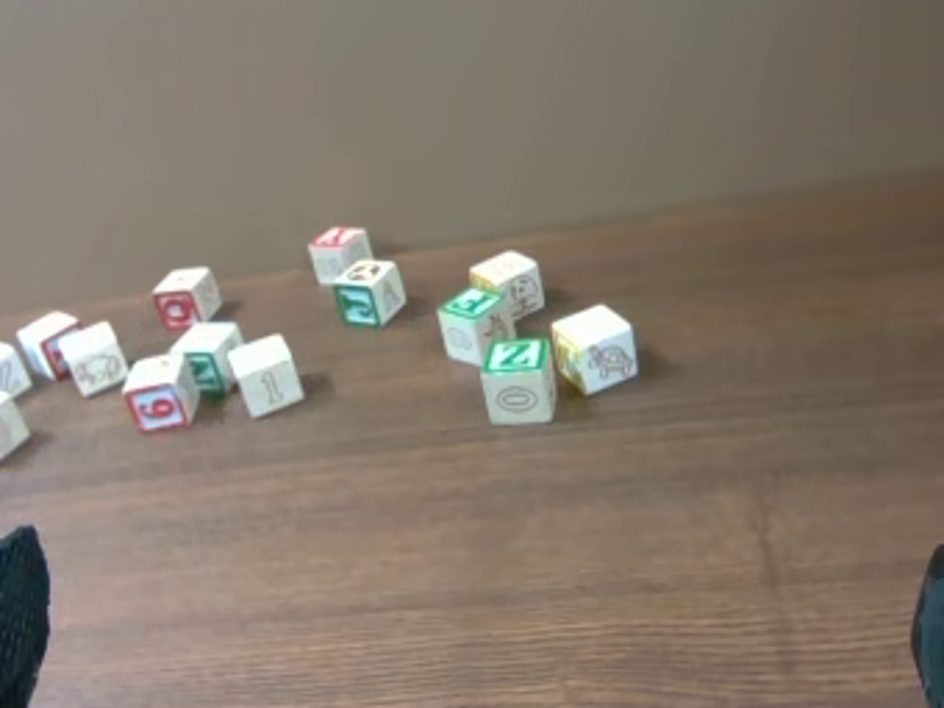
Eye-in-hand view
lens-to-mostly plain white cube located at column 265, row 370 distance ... 0.48 m.
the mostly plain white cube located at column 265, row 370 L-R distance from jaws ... Left 0.12 m.
